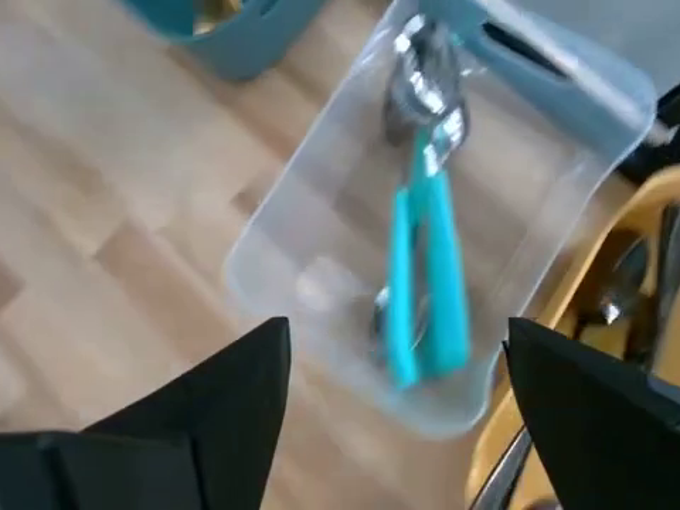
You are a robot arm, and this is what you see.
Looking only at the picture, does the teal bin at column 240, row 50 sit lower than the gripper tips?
No.
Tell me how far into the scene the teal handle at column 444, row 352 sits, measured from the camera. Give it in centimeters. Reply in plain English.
It's roughly 25.5 centimetres from the lens.
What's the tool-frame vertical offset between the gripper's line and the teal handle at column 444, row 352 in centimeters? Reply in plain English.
Nudge it 8.5 centimetres down.
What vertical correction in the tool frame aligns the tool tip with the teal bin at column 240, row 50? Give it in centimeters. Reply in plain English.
The gripper should go 7.3 centimetres up.
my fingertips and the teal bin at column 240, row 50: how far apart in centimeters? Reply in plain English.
Looks like 21.7 centimetres.
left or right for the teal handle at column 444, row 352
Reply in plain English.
Right for the teal handle at column 444, row 352.
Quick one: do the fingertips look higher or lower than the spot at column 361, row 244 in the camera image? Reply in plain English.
The fingertips are lower in the camera image.
